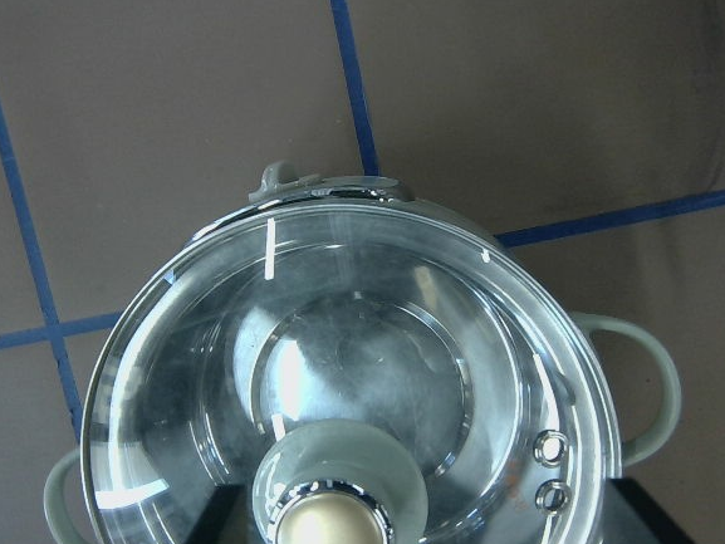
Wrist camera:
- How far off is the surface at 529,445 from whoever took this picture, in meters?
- ~0.284 m.
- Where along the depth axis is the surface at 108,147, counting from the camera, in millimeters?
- ~391 mm.
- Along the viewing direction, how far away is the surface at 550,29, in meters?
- ~0.352 m.
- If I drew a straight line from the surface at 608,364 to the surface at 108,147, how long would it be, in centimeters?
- ~36.0 cm.
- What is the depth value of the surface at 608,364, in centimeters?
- ~37.6 cm.
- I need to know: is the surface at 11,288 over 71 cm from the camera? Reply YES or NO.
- NO.
